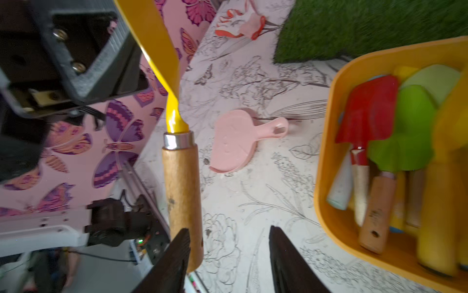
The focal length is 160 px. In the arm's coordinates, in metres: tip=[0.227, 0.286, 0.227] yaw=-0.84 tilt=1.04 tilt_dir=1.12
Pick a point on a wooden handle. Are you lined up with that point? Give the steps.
Wooden handle: at (182, 193)
Going straight down, the gripper lands at: (307, 234)
Offset right in the picture ≈ -0.022 m
Offset up in the picture ≈ 0.023 m
Picture right, in the arm's axes = (cos(yaw), sin(yaw)) = (cos(-0.84), sin(-0.84)) = (0.667, -0.745)
Picture up, in the arm's axes = (-sin(yaw), cos(yaw)) = (0.745, 0.667)
Move = offset right · picture right + offset up · picture up = -0.022 · (0.667, -0.745) + 0.023 · (0.745, 0.667) = (0.002, 0.032) m
New position = tip + move = (0.227, 0.286) + (0.002, 0.032) = (0.229, 0.318) m
Length of the move = √(0.002² + 0.032²) = 0.032 m
Lined up (within 0.02 m)? 0.032 ≥ 0.02, so no
